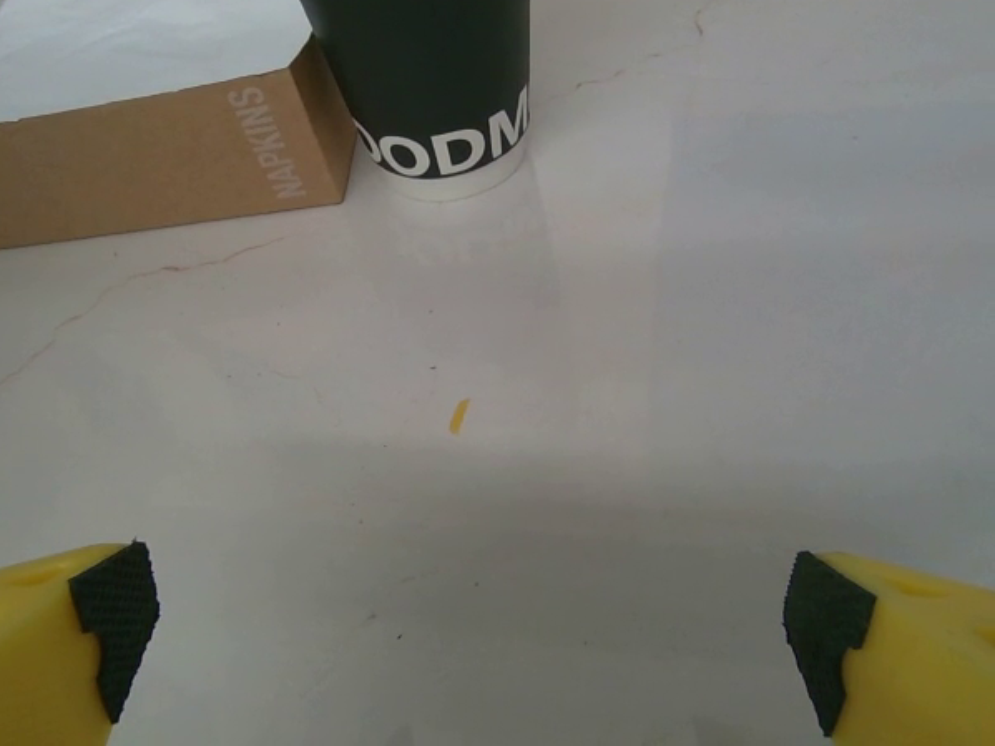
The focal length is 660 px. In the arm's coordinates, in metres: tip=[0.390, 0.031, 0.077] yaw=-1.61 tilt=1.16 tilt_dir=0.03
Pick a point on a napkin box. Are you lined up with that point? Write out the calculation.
Napkin box: pixel (133, 117)
Spot straight below the gripper: (513, 683)
Offset right in the image ≈ -0.124 m
Offset up in the image ≈ 0.179 m
Image right, in the arm's axes = (cos(yaw), sin(yaw)) = (cos(-1.61), sin(-1.61)) = (-0.039, -0.999)
Image up, in the arm's axes = (-sin(yaw), cos(yaw)) = (0.999, -0.039)
Move = offset right · image right + offset up · image up = -0.124 · (-0.039, -0.999) + 0.179 · (0.999, -0.039) = (0.184, 0.117) m
Target = tip + move = (0.390, 0.031) + (0.184, 0.117) = (0.574, 0.148) m
Length of the move = √(0.184² + 0.117²) = 0.218 m
Lined up (within 0.02 m)? 0.218 ≥ 0.02, so no
